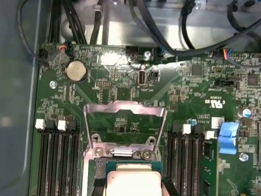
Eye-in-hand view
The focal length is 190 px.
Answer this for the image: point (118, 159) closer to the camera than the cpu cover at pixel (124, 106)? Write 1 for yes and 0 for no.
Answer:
0
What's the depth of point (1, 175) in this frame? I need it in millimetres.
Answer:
About 141 millimetres from the camera.
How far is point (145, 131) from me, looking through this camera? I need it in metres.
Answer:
Depth: 0.192 metres.
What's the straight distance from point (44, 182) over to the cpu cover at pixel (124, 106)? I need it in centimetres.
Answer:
They're about 11.6 centimetres apart.
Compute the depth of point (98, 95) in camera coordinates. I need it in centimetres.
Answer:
19.5 centimetres.
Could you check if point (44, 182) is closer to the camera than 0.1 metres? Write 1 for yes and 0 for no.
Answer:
0
